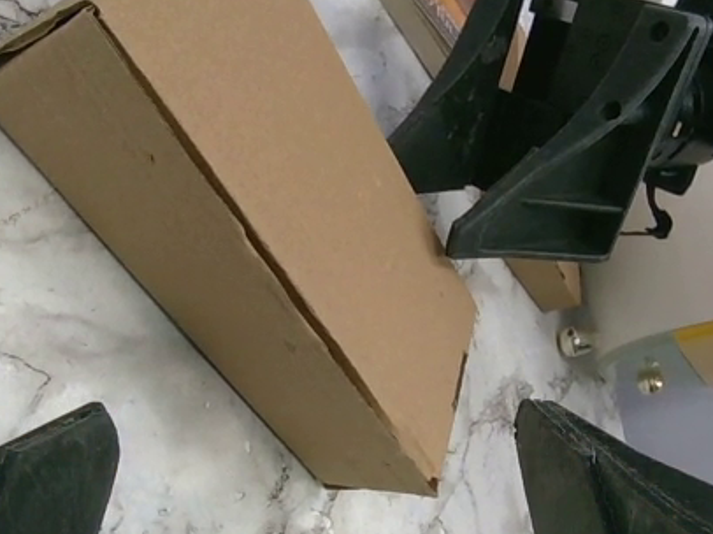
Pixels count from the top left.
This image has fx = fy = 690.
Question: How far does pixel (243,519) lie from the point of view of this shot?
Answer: 0.224 meters

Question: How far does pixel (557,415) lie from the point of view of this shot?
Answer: 0.128 meters

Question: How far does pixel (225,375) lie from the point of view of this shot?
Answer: 0.229 meters

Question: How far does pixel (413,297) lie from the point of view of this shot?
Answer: 0.249 meters

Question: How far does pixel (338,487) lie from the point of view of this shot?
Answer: 0.266 meters

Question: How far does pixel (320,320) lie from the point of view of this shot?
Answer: 0.196 meters

